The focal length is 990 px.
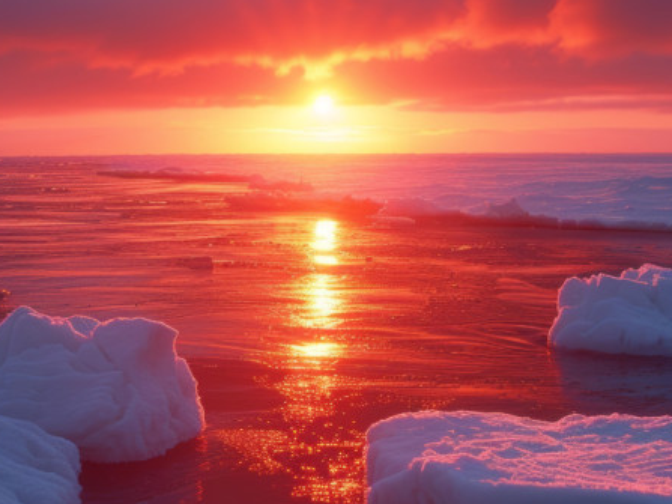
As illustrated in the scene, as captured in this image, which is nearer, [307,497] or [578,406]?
[307,497]

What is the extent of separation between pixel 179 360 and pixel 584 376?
4.63 meters

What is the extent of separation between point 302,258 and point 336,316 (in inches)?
298

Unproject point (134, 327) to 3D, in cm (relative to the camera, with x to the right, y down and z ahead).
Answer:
(-181, 68, 886)

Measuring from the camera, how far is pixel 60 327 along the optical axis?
9.18 metres

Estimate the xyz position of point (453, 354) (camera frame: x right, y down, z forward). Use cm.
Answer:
(143, 125, 1209)

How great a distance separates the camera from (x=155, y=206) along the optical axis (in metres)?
39.5

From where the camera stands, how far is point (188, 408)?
28.9 ft

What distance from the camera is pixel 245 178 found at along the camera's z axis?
68342mm

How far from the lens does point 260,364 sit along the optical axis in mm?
11415

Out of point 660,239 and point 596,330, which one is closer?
point 596,330

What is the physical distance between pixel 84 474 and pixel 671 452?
4.60 m

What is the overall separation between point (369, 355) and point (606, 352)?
2960mm

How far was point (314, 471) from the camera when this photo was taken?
7.77 m

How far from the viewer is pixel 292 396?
395 inches

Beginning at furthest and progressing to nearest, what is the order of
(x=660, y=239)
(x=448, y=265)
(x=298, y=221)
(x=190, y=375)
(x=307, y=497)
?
1. (x=298, y=221)
2. (x=660, y=239)
3. (x=448, y=265)
4. (x=190, y=375)
5. (x=307, y=497)

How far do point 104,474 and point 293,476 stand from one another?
5.19 ft

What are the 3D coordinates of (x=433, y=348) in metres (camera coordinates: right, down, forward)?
(1.22, 1.21, 12.42)

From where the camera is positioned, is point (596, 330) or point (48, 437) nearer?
point (48, 437)

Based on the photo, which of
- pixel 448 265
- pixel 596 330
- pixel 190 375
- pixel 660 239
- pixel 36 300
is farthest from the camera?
pixel 660 239

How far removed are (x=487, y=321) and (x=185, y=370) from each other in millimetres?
6375

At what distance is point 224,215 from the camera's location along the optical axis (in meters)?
35.1

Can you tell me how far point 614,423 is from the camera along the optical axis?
8.15 metres
